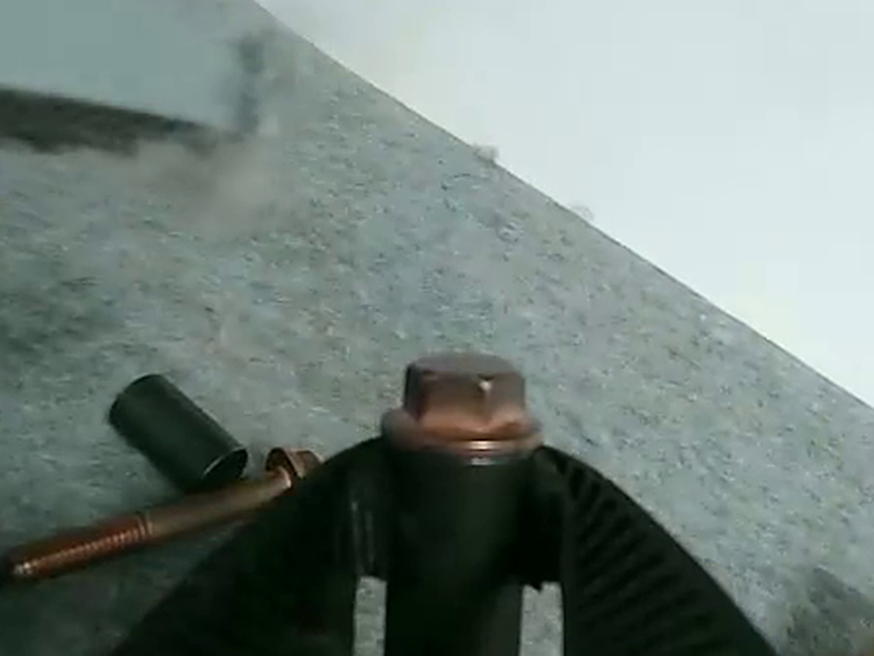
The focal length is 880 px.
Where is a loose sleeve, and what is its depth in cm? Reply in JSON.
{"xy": [176, 432], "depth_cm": 22.5}
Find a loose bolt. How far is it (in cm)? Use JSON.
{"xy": [157, 516], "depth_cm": 20.9}
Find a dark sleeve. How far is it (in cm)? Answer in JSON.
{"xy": [451, 574], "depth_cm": 11.2}
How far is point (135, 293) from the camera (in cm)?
28.2
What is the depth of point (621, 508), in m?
0.109
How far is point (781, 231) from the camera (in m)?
0.431
